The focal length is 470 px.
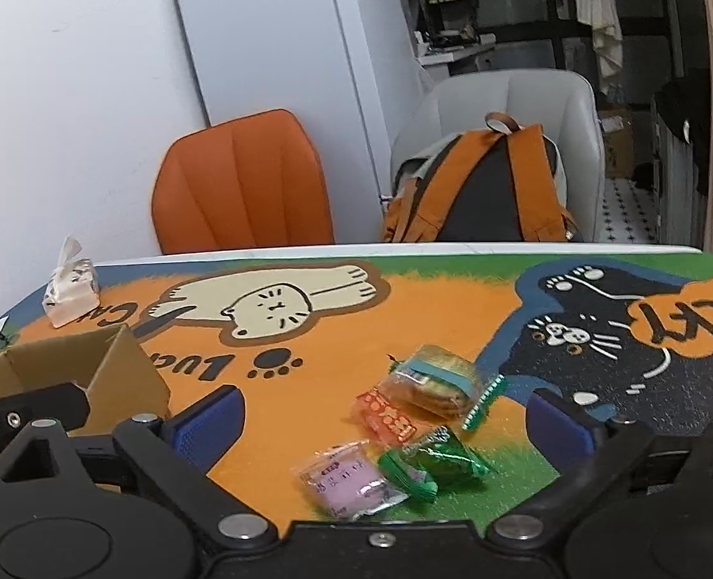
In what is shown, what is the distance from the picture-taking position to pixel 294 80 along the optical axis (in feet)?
3.732

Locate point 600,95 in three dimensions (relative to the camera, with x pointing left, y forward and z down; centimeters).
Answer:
(-150.1, 245.8, -120.7)

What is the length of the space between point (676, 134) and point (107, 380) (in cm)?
175.9

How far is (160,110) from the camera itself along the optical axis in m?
1.158

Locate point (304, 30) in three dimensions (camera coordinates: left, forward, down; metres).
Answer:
(0.138, 1.058, -0.654)

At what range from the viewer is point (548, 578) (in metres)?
0.046

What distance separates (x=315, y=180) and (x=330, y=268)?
1.951ft

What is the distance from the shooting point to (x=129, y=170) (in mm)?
1088

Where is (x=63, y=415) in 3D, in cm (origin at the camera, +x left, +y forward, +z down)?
(11.1, 14.8, 4.8)

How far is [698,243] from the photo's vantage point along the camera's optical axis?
4.810 feet

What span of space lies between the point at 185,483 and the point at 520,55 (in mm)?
3307

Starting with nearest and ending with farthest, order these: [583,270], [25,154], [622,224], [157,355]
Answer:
1. [583,270]
2. [157,355]
3. [25,154]
4. [622,224]

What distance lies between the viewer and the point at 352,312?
18.85 inches

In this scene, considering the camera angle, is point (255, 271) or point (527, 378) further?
point (255, 271)

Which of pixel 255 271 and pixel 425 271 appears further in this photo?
pixel 255 271

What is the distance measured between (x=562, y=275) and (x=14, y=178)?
3.405 ft

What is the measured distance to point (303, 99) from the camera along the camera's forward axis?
1157 mm

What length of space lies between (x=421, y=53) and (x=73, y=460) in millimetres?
2072

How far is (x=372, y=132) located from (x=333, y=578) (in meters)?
1.185

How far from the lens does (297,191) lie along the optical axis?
45.28 inches

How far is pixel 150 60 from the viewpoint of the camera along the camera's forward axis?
109.7 cm

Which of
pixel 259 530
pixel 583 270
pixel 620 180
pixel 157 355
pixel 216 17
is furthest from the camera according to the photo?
pixel 620 180

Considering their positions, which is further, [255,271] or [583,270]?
[255,271]
